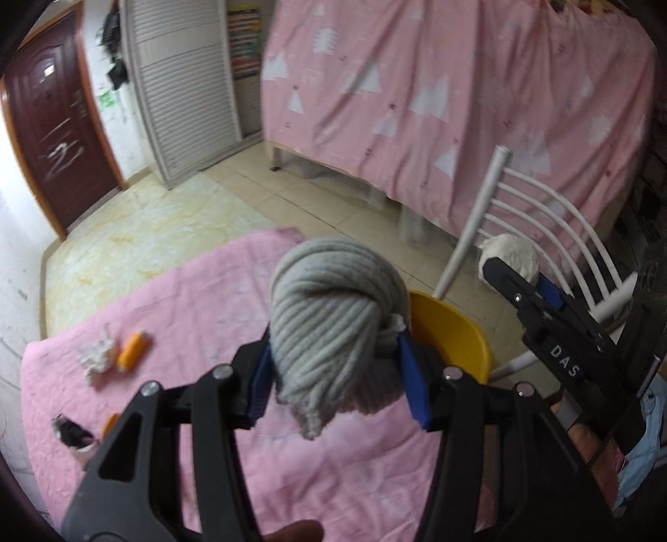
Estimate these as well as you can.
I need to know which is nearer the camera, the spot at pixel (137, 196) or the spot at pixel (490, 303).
spot at pixel (490, 303)
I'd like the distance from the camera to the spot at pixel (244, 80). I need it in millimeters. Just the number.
1654
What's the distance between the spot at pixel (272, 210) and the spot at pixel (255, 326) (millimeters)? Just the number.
1367
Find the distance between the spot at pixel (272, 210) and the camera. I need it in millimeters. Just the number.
1521
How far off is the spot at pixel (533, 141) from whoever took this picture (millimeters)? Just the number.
766
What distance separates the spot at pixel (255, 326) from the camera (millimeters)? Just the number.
247
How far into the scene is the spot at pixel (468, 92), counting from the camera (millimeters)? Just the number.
760
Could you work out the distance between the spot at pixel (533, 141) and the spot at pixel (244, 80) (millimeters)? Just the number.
2111
